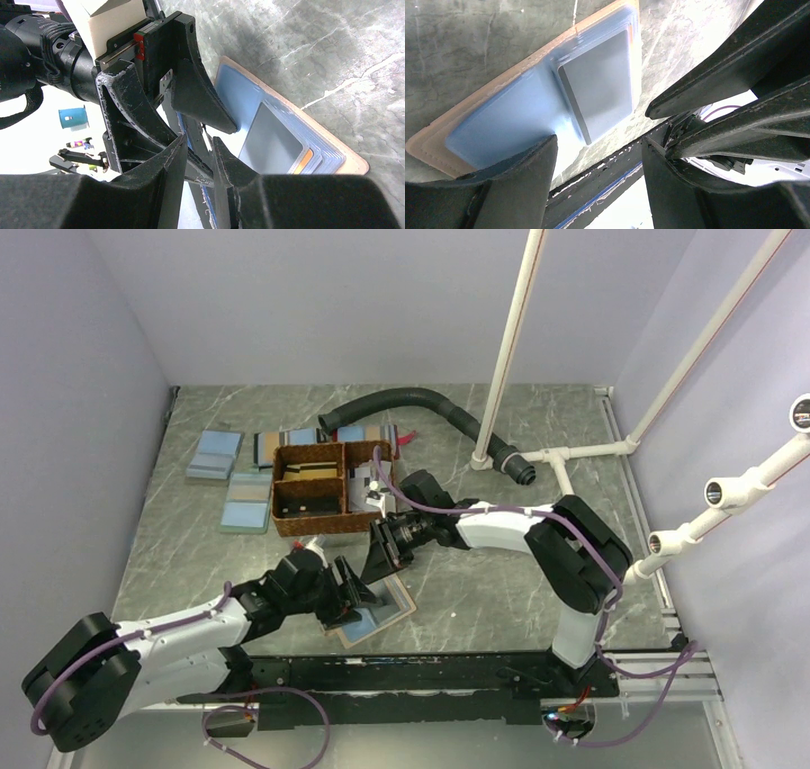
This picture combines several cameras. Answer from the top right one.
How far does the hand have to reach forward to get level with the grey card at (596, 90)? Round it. About 1 in
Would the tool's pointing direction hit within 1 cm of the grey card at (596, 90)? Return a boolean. False
